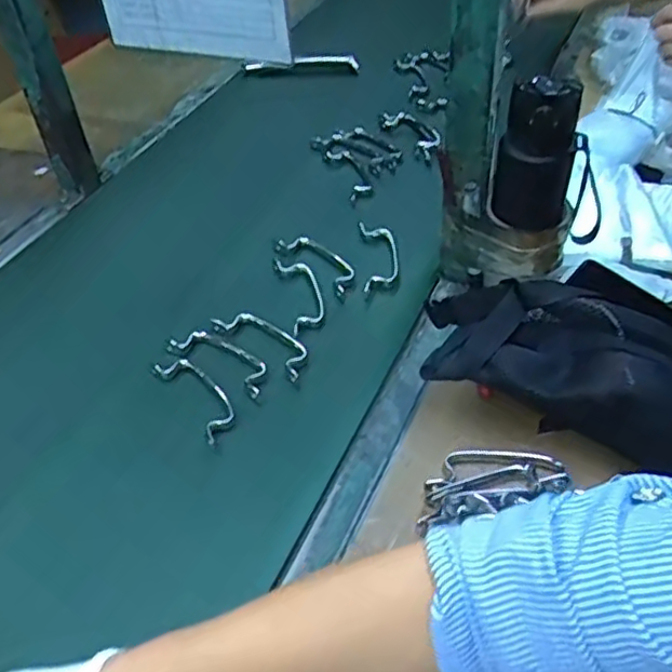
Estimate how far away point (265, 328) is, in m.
0.706
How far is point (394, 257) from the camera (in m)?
0.796
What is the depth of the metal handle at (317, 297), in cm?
76.0
